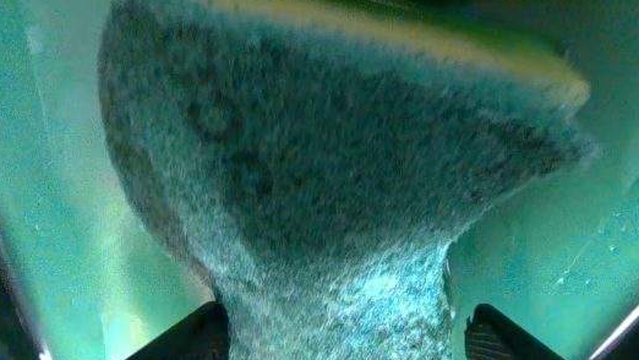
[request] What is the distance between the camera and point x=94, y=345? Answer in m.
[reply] 0.138
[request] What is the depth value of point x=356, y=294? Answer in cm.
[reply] 7.8
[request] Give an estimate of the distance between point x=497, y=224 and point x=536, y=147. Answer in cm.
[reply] 4.6
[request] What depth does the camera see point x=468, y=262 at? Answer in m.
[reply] 0.102
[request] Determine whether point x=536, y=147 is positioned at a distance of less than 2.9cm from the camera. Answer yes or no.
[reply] no
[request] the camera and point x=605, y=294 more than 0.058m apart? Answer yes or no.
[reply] yes
